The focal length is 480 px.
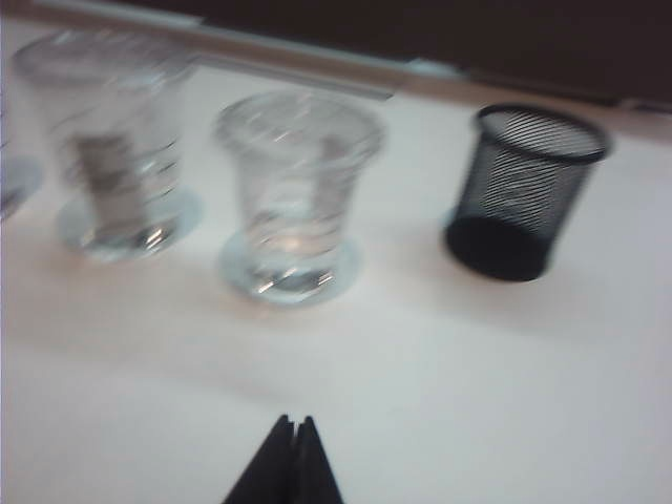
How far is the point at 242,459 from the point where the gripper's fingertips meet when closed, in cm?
14.7

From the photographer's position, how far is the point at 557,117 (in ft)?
1.103

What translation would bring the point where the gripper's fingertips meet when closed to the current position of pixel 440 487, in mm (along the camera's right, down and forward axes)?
(55, 73, 127)

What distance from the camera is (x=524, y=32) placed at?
2.156ft

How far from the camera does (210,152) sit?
459 mm

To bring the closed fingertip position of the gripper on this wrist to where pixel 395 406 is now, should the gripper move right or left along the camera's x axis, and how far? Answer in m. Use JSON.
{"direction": "right", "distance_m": 0.037}

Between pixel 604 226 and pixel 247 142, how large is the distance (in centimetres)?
33.4

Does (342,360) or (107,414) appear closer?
(107,414)

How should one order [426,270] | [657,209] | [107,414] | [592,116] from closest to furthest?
[107,414], [426,270], [657,209], [592,116]

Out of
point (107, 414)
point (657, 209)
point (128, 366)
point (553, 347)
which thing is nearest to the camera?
point (107, 414)

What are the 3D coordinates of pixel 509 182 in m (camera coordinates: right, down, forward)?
(0.107, -0.044, 0.306)

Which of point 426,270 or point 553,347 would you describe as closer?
point 553,347

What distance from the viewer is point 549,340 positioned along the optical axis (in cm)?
30.6

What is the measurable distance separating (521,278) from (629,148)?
34.2cm

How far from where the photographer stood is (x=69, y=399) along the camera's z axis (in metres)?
0.240

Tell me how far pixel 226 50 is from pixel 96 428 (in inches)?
24.42

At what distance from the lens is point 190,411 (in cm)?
24.1

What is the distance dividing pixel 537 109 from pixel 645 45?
1.386ft

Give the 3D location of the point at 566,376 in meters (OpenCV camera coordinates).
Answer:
(0.133, 0.074, 0.284)

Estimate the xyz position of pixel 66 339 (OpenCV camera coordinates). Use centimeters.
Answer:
(-15.4, 5.0, 26.8)

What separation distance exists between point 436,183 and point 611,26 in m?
0.386

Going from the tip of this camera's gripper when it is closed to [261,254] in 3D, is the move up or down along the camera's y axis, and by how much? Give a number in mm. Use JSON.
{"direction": "up", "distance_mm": 35}

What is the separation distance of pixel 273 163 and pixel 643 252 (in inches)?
12.90

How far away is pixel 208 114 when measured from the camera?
0.528m

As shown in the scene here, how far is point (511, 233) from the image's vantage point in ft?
1.105

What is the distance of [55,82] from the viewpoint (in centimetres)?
24.8

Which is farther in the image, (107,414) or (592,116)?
(592,116)
